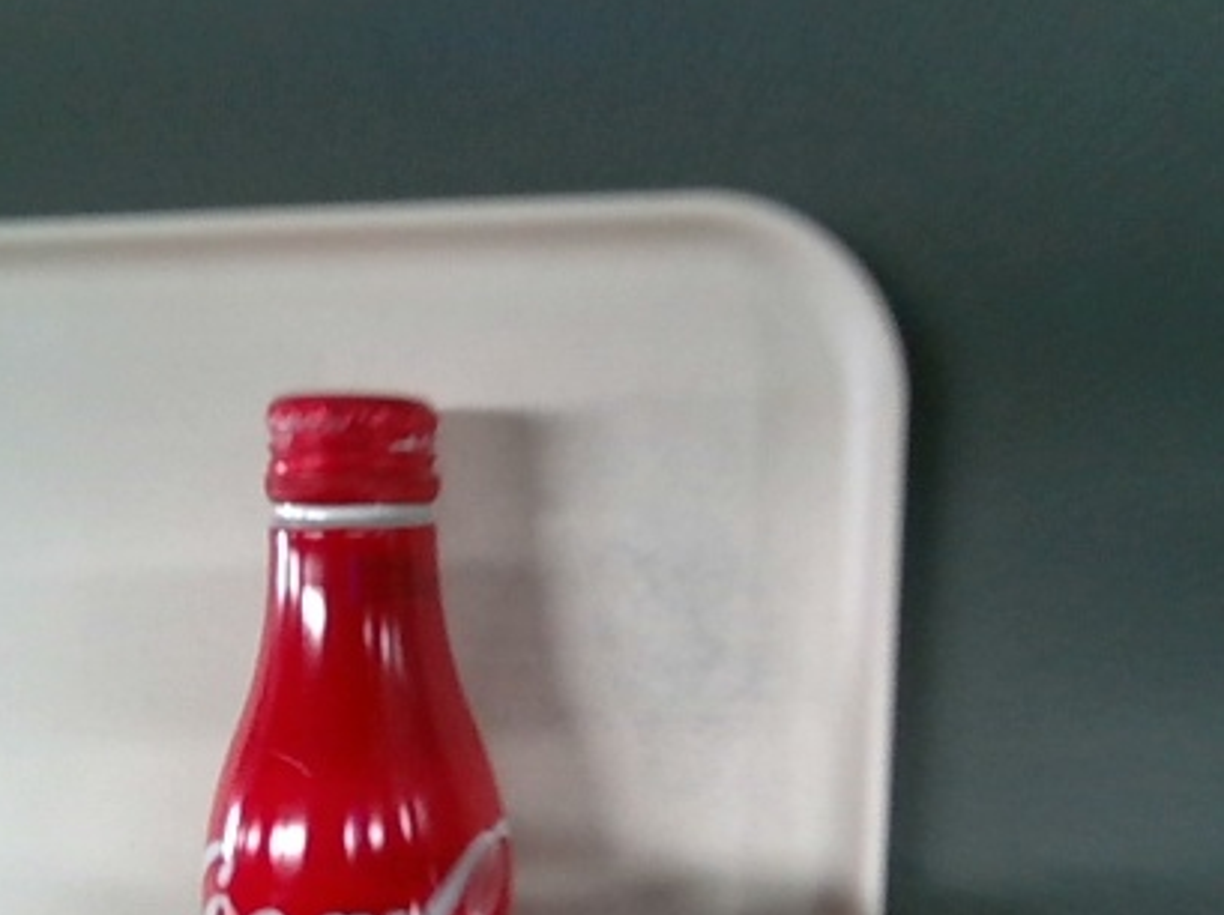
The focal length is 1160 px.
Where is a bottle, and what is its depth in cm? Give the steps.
Position in the image: (357, 862)
Endpoints: (207, 849), (510, 849)
Apparent span = 510 - 207 = 303 px
Physical span ≈ 5.0 cm
Depth = focal length * physical span / apparent span = 1160 * 5.0 / 303 = 19.1 cm
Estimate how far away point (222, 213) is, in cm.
22.8
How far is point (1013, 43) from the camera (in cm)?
19.7
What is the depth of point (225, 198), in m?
0.228
